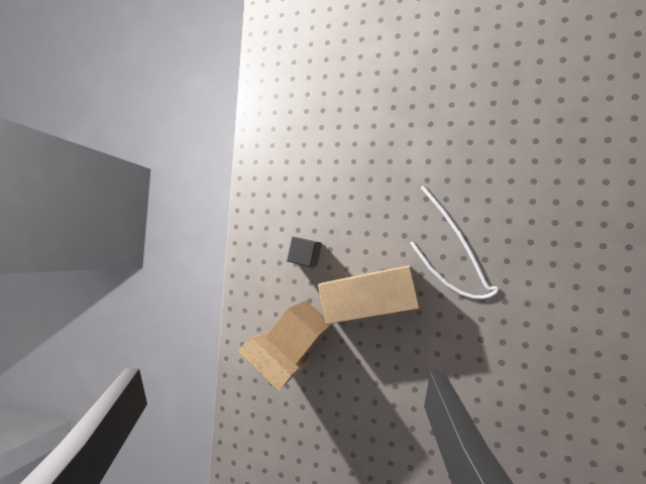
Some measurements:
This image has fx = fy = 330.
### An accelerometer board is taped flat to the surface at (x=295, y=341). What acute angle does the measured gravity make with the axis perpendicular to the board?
0°.

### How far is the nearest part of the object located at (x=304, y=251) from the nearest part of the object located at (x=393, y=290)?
2.1 cm.

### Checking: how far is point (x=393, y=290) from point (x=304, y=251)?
10.7 cm.

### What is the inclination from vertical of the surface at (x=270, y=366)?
78°.

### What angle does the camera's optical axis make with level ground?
76°.

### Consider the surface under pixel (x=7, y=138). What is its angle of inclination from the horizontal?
90°.

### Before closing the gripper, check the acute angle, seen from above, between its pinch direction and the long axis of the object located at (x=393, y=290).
13°.

